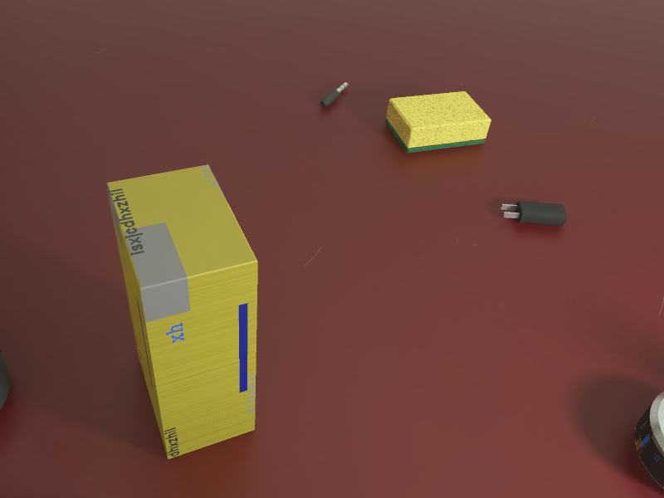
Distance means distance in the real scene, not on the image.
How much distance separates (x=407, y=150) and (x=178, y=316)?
0.45m

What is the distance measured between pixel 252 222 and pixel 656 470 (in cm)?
39.5

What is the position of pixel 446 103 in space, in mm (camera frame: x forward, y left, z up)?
(757, -136, 172)

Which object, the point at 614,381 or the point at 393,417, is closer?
the point at 393,417

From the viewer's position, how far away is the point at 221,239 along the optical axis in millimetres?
352

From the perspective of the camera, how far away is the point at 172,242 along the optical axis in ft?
1.14

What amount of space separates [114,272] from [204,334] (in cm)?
22.7

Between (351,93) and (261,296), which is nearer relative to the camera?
(261,296)

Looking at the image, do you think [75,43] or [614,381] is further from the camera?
[75,43]

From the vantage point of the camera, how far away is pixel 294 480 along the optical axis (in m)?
0.43

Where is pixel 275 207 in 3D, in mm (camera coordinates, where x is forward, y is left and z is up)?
(641, 56, 41)

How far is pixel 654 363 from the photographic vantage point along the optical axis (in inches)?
21.23

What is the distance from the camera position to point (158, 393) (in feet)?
1.26

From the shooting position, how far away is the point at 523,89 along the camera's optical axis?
87.2 cm

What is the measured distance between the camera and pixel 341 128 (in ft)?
2.49

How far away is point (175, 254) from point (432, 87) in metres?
0.60

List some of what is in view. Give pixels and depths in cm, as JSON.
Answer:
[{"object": "box", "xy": [189, 304], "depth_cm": 34.3}, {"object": "sponge", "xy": [436, 121], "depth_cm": 72.5}, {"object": "plug", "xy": [333, 95], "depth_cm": 79.2}]

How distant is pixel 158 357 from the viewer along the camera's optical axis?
0.36 meters
